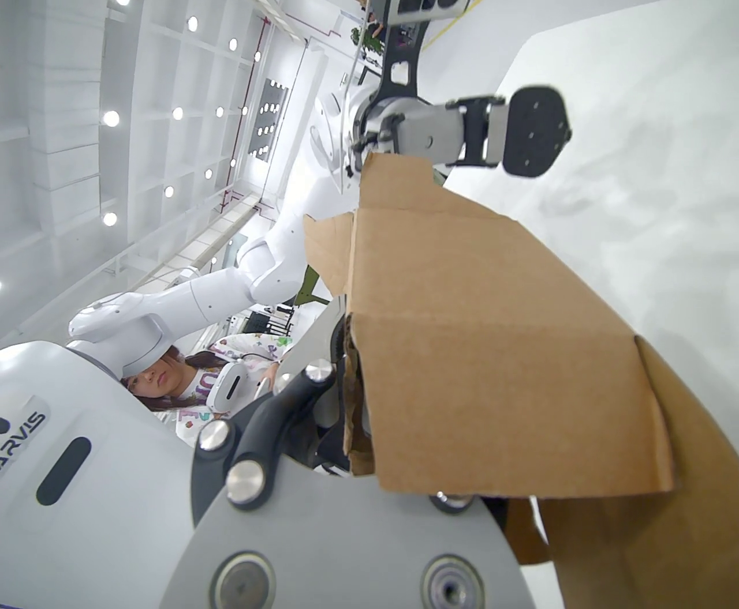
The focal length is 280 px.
How far is the surface at 544,306 from where the picture was taken? Answer in metres. Answer in JSON.
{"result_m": 0.08}

In the actual world, the surface at 608,78 is how far from the surface at 544,306? Answer in metres. Answer in JSON.
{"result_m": 0.36}

What is the depth separation between the surface at 608,78 and the surface at 86,141, the farther of the two? Answer in metres. Answer in JSON.
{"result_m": 3.23}

Report the point-to-point distance between the surface at 279,116 and the surface at 150,213. Answer in metres. Answer in JSON.
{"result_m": 3.36}

camera to the surface at 279,116 longer than camera to the surface at 558,81? Answer in JSON.
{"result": true}

